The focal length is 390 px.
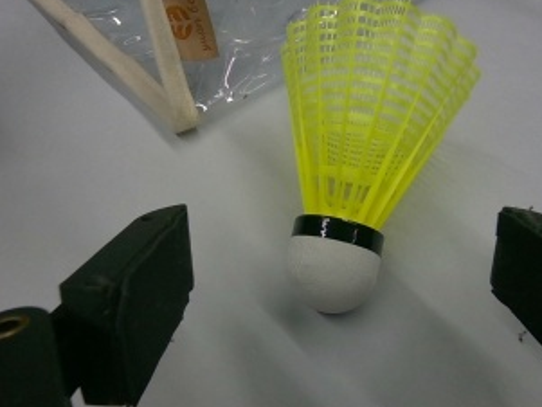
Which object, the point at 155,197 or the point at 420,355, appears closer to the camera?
the point at 420,355

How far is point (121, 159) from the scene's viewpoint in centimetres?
16.0

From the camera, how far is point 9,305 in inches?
5.14

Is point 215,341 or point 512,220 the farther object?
point 215,341

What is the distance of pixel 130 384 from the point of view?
6.4 cm

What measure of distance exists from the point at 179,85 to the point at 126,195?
4.7 cm

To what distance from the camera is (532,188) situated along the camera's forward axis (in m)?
0.13

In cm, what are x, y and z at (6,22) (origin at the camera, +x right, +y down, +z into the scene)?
(-14.1, -9.7, 22.4)

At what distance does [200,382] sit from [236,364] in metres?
0.01

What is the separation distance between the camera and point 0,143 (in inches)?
6.77

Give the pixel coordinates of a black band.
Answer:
(337, 233)

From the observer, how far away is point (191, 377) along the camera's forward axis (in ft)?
0.37

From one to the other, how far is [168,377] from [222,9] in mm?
183

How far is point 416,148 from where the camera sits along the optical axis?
0.11m

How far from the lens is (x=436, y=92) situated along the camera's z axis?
0.10 meters

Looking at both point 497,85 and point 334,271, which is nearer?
point 334,271

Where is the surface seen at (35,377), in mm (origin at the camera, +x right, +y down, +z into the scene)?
(-28, 21, 50)

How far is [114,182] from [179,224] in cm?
8.0
